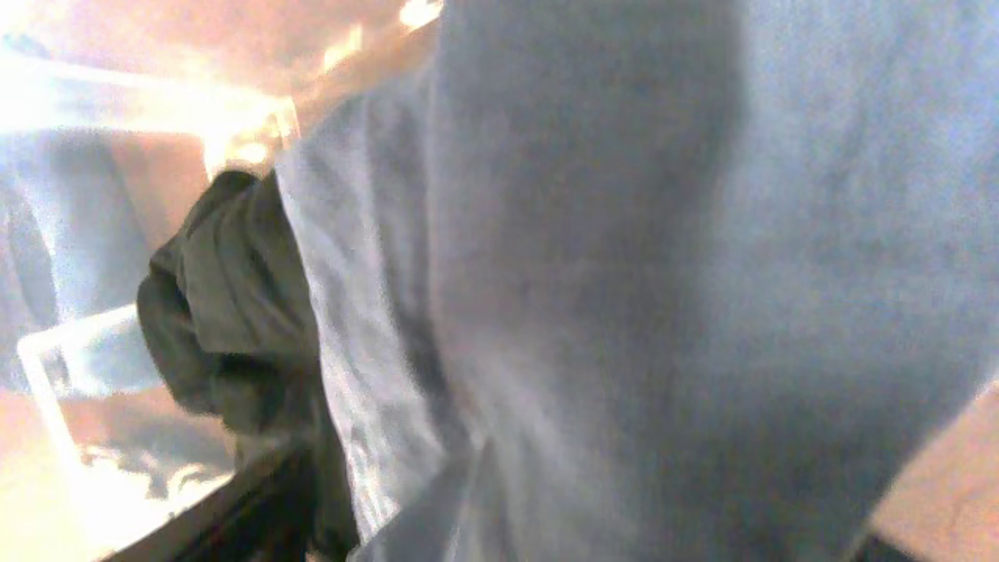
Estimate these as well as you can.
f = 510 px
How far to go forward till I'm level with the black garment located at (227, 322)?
0.099 m
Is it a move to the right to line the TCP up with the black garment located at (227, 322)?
no
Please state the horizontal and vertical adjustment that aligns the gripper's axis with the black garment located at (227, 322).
0.105 m left; 0.026 m down
